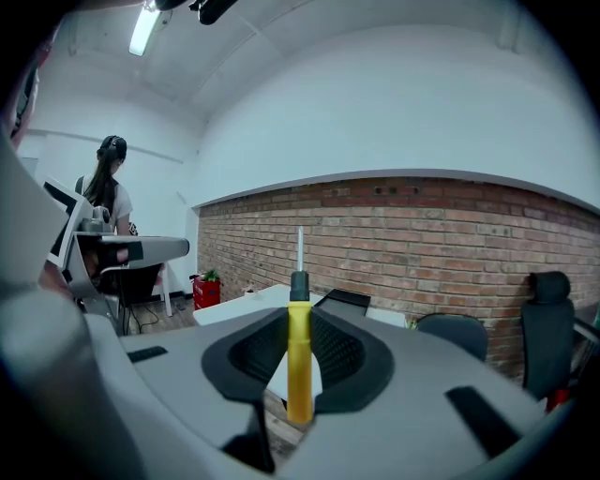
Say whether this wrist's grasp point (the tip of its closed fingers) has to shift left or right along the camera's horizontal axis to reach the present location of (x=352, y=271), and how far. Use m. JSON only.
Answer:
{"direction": "right", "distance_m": 0.283}

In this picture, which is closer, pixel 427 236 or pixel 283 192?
pixel 427 236

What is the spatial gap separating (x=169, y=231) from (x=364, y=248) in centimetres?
240.5

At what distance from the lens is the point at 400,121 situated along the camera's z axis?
18.57 inches

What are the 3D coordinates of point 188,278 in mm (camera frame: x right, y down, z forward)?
(-1719, 623, 1810)

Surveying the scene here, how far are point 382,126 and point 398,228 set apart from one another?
1.670 ft

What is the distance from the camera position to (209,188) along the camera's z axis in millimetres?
1392

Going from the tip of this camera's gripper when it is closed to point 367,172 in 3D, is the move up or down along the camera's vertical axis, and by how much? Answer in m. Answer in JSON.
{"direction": "up", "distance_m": 0.361}

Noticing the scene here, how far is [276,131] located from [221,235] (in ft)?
3.819

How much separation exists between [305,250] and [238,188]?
0.742 m

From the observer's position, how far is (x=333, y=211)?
79.3 centimetres

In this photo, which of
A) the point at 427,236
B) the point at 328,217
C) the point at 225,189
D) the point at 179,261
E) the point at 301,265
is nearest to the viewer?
the point at 301,265

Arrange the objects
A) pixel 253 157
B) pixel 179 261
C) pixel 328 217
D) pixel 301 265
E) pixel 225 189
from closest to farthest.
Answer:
pixel 301 265, pixel 328 217, pixel 253 157, pixel 225 189, pixel 179 261

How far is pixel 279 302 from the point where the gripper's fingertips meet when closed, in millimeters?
651

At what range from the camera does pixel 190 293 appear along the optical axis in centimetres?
181.0

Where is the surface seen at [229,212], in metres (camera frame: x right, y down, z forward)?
(-0.745, -0.275, 1.378)

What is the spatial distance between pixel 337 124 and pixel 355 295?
911mm

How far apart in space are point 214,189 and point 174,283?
1586mm

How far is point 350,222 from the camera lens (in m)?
0.739

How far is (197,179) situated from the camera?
1.668 metres

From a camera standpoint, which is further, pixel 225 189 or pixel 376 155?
pixel 225 189

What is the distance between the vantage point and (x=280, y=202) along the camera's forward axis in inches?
39.42

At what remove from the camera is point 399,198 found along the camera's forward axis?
1.984ft

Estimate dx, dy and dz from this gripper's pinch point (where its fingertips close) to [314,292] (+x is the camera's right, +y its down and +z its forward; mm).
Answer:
(93, 275, 727)

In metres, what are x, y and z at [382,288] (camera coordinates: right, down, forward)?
(0.412, 0.252, 0.637)

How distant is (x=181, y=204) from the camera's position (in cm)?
170.1

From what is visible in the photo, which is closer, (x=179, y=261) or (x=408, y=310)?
(x=408, y=310)
